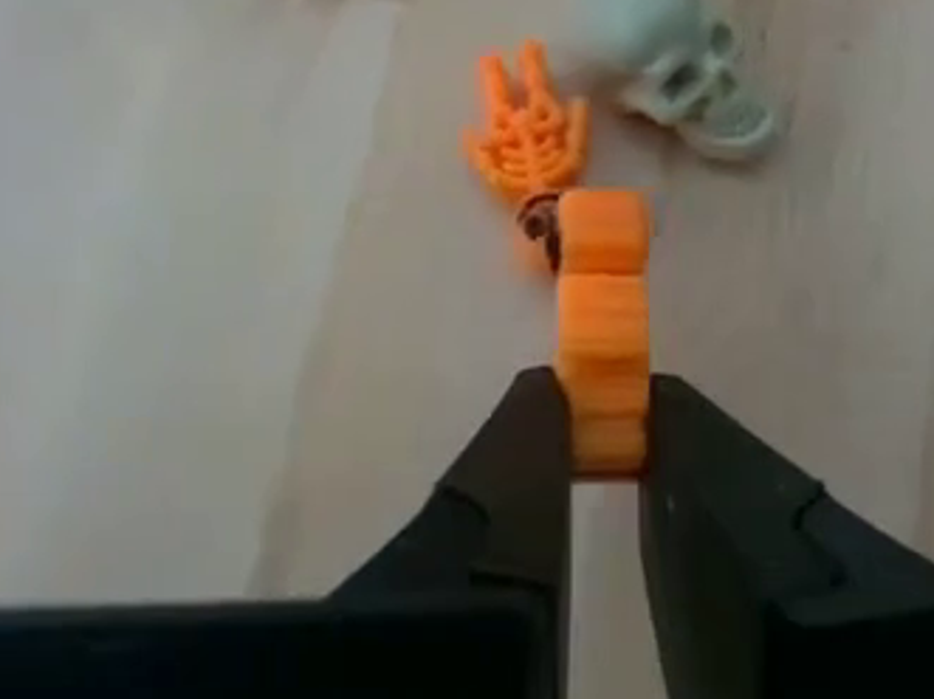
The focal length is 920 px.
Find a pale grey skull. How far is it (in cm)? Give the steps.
Position in the image: (647, 38)
Opposite edges: (638, 112), (722, 17)
Apparent size = sqrt((722 - 638)^2 + (112 - 17)^2) = 127 px
Actual size ≈ 1.8 cm
Distance from the camera = focal length * actual size / apparent size = 920 * 1.8 / 127 = 13.0 cm
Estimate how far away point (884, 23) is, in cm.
14.2
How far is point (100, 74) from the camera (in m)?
0.148
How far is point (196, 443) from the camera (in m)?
0.134
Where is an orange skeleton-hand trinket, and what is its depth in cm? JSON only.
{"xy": [585, 224], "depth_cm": 10.8}
